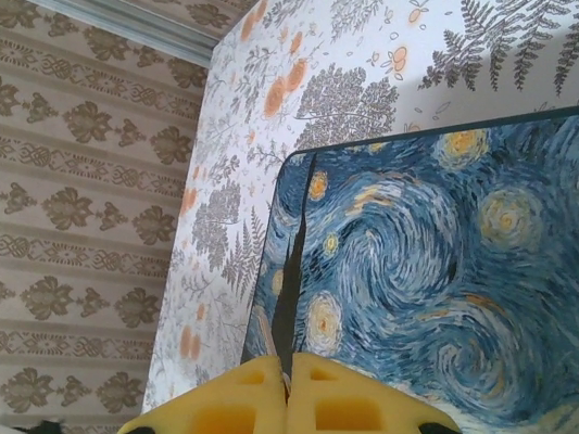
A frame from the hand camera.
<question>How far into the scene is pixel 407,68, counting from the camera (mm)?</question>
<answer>255</answer>
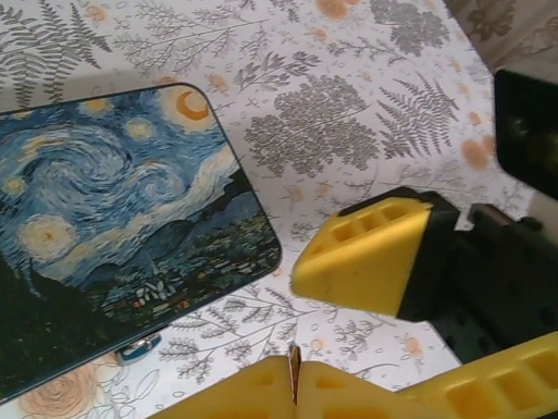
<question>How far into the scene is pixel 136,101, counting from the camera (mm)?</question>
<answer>245</answer>
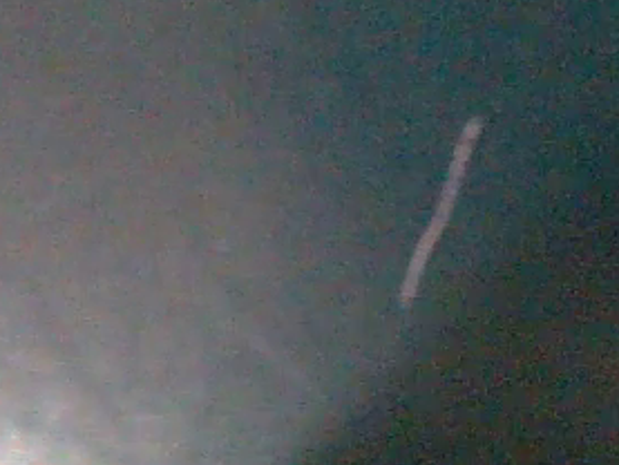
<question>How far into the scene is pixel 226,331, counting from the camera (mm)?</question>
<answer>58</answer>
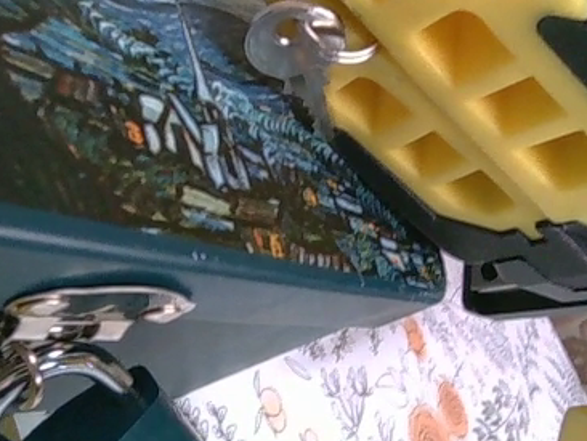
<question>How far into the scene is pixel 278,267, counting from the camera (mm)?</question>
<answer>82</answer>
